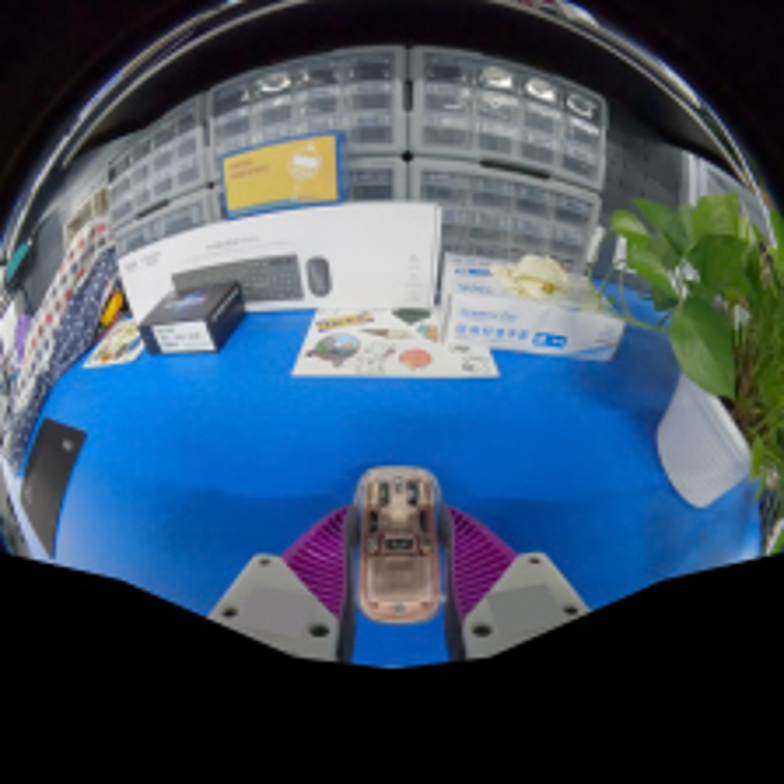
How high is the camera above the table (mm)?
~202 millimeters
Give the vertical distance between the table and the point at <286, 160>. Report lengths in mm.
~209 millimeters
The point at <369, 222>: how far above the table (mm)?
~122 millimeters
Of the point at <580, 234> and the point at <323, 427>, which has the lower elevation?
the point at <323, 427>
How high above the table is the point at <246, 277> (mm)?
~60 millimeters
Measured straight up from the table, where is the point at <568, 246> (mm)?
~99 millimeters
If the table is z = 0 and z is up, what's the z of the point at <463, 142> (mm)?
~229 millimeters
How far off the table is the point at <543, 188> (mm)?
~182 millimeters
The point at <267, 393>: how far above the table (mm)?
~0 millimeters
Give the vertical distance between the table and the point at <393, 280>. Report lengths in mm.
~45 millimeters
